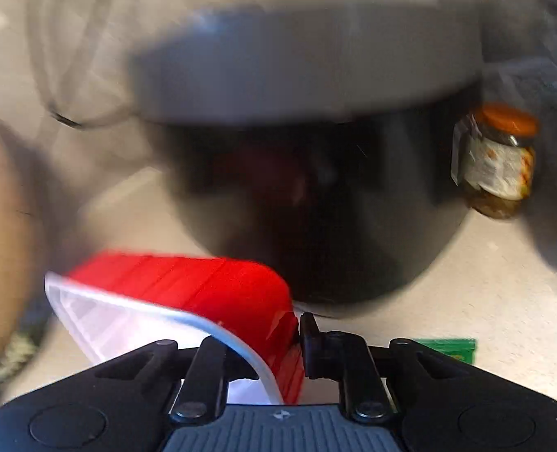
Query: Find a big black cooker. Give the pixel, then the depth in cm. If something is missing from the image, reply skip.
Result: (312, 183), 15.6 cm
Query: Range to the point at (244, 189) (cm)?
Result: 17.7 cm
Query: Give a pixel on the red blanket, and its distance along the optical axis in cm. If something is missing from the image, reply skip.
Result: skip
